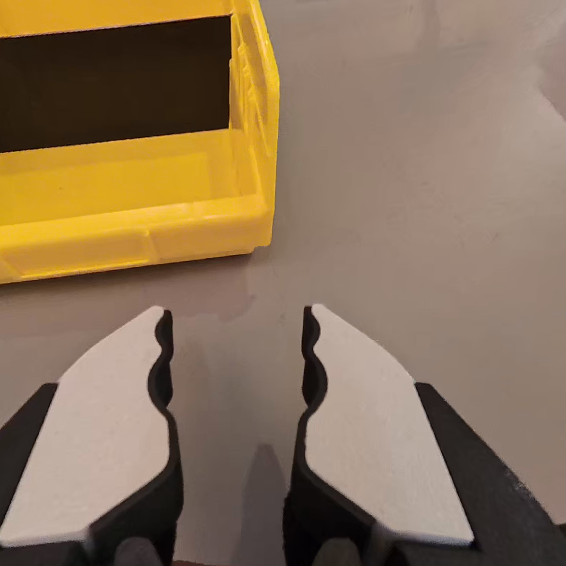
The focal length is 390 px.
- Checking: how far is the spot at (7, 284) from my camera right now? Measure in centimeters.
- Maybe 23.0 cm.
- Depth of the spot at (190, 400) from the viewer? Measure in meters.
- Roughly 0.190 m from the viewpoint.
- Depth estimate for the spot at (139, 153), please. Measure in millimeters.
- That's 303 mm.
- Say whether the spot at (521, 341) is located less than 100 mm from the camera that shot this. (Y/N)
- N
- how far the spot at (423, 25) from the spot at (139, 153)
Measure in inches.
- It's about 12.3 in.
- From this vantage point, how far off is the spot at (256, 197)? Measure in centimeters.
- Depth: 20.2 cm.
